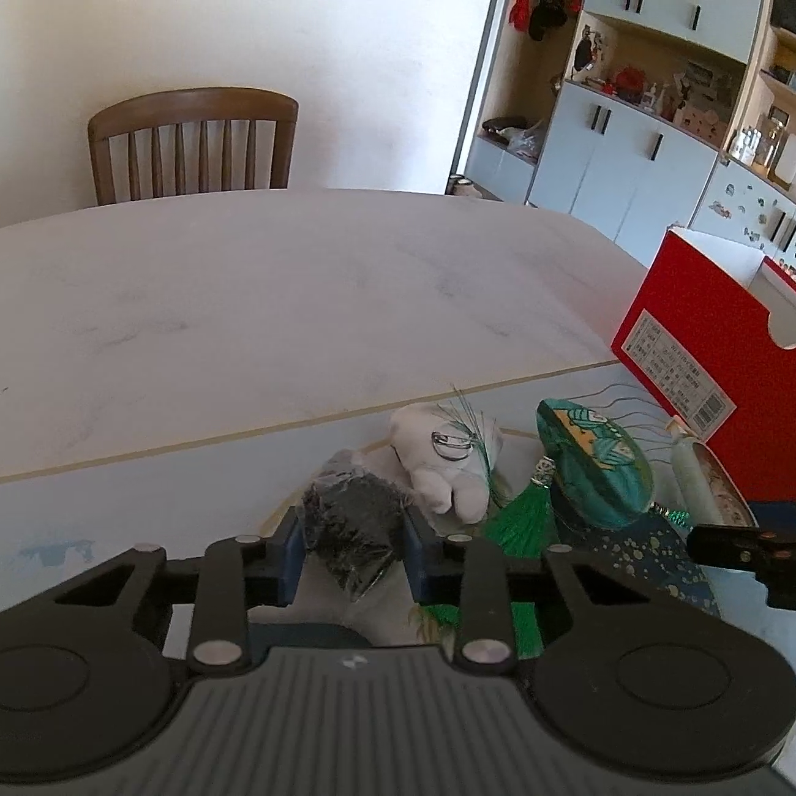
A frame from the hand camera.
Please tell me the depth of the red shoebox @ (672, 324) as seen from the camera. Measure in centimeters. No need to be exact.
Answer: 26cm.
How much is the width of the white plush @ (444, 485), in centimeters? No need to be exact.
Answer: 3cm.
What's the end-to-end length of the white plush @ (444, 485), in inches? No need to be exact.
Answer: 2in.
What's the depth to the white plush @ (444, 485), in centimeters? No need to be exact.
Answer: 18cm.
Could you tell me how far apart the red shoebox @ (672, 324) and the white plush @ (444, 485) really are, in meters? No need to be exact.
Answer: 0.22m.
